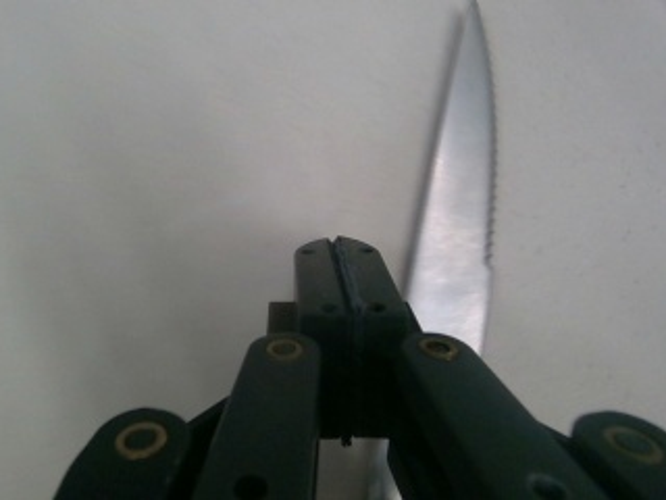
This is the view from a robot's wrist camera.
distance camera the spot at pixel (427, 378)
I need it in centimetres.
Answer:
6.6 cm
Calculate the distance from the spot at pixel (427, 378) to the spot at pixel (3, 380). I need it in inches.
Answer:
4.8 in
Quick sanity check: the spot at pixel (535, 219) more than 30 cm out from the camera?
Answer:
no
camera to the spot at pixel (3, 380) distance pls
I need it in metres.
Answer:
0.119 m
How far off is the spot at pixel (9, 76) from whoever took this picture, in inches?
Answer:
5.1 in
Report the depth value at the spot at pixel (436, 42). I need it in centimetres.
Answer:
12.7 cm
